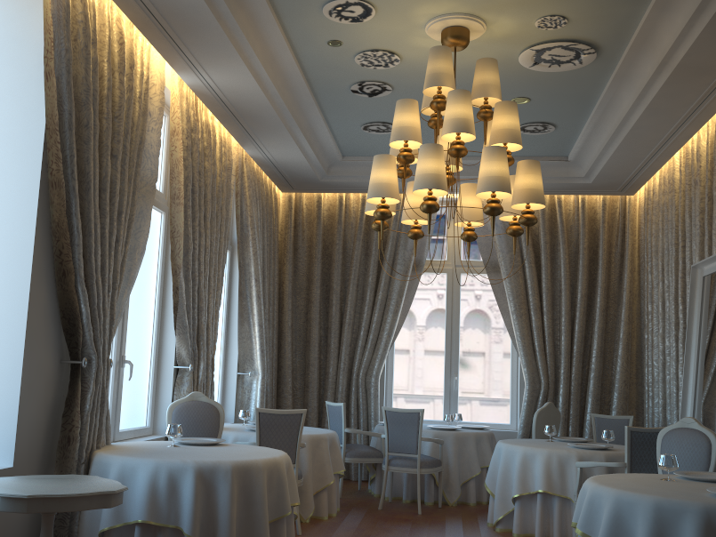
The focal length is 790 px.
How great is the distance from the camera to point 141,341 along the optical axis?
7.84m

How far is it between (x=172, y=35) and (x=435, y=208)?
8.37ft

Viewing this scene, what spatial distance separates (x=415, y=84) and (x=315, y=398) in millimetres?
4953

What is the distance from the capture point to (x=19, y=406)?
4944 mm

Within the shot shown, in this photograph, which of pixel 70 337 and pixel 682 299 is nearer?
pixel 70 337

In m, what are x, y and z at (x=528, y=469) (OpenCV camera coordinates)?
(1.61, 1.90, 7.51)

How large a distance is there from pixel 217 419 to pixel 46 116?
3.07 m

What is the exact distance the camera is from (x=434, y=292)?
18018mm

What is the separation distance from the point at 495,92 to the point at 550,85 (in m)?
1.67

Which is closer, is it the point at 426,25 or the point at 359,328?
the point at 426,25

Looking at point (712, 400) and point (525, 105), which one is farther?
point (525, 105)

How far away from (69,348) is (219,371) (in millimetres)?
4614

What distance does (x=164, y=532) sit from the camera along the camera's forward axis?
5026 mm

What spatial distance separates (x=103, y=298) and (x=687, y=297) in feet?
20.4

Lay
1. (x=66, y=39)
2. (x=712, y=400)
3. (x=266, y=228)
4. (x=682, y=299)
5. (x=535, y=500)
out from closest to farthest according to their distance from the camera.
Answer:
(x=66, y=39) → (x=712, y=400) → (x=535, y=500) → (x=682, y=299) → (x=266, y=228)

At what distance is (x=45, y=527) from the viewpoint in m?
4.24

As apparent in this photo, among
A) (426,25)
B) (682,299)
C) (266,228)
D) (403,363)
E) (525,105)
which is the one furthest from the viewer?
(403,363)

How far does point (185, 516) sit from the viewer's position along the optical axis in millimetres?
5017

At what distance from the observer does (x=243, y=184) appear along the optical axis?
978 cm

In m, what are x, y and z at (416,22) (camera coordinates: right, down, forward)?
(0.48, -2.02, 6.49)

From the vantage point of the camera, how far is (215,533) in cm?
511

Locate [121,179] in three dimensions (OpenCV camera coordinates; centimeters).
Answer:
(-184, -70, 608)

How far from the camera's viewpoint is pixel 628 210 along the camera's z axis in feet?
36.1
